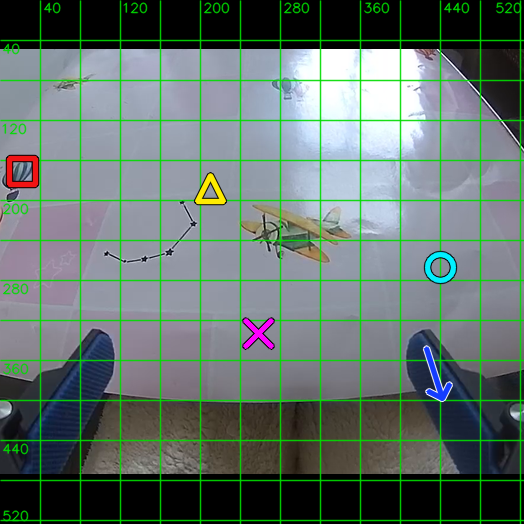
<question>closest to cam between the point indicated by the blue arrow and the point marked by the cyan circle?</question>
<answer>the point indicated by the blue arrow</answer>
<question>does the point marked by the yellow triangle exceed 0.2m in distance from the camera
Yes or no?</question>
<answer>yes</answer>
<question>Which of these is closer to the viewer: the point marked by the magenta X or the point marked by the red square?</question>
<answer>the point marked by the magenta X</answer>
